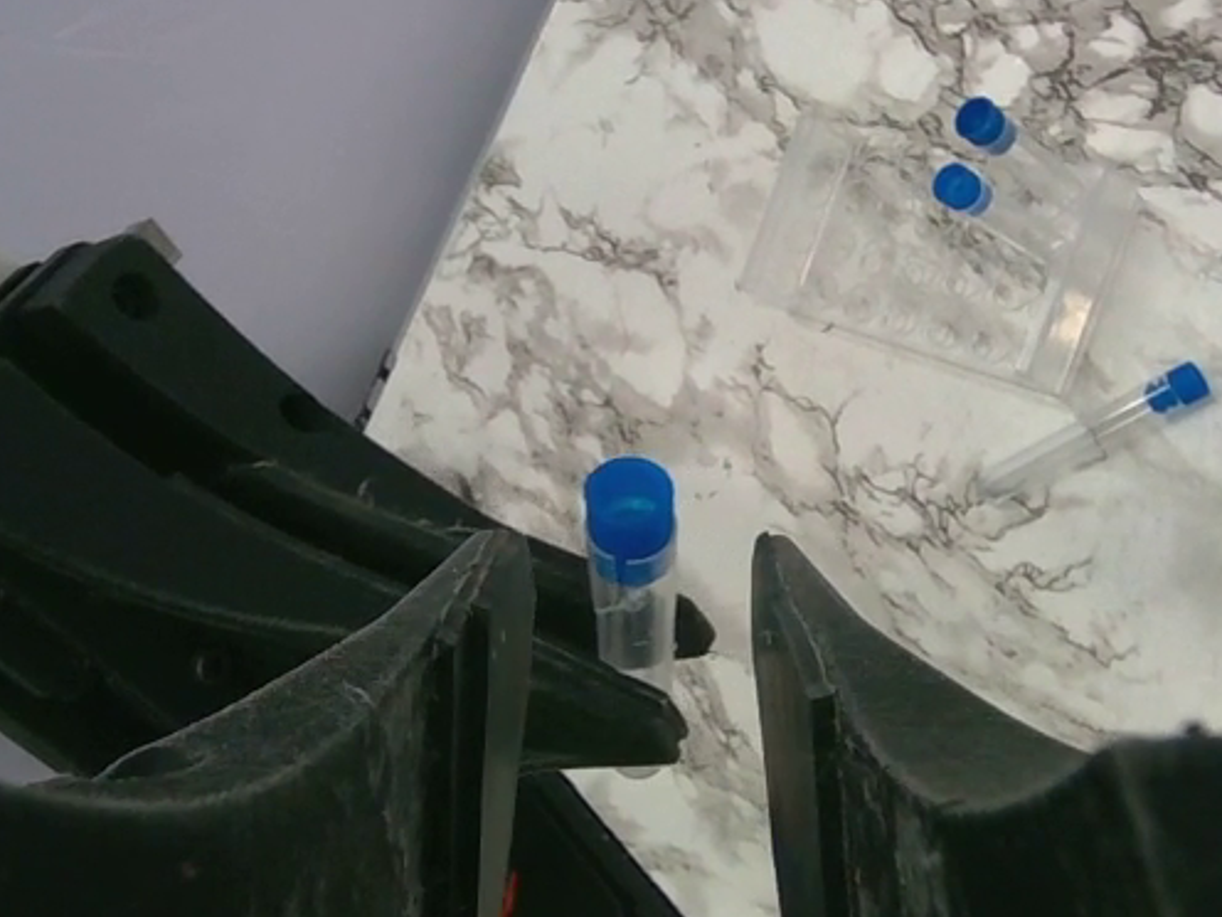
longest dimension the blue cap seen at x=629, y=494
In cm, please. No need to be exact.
About 2 centimeters.
